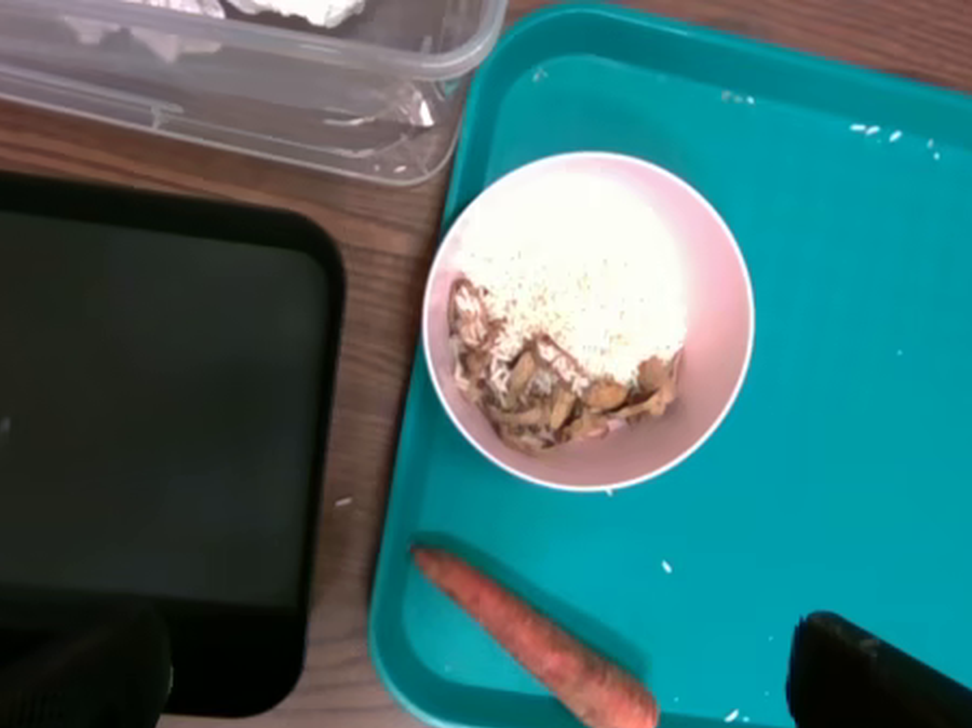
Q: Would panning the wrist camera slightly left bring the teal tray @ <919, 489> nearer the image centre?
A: no
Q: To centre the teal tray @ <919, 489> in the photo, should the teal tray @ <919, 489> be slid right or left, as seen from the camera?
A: left
